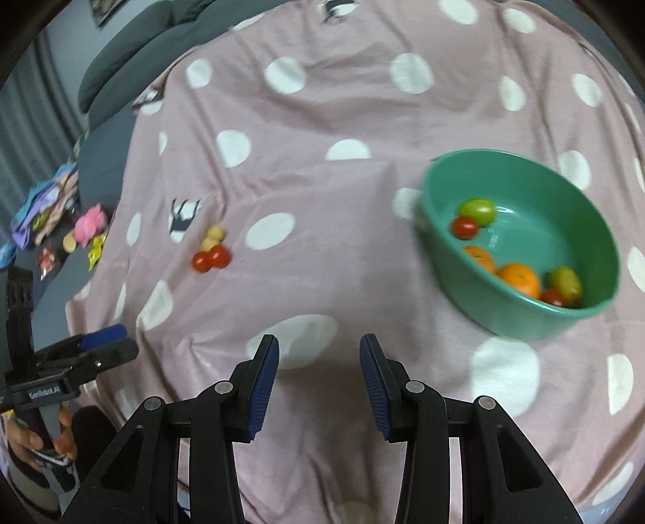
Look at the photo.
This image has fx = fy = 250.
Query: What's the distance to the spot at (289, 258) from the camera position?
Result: 27.8 centimetres.
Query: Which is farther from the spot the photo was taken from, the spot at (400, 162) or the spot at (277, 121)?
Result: The spot at (277, 121).
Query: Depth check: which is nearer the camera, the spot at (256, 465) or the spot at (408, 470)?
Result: The spot at (408, 470).
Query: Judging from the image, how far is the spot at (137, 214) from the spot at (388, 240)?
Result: 49.4 centimetres.
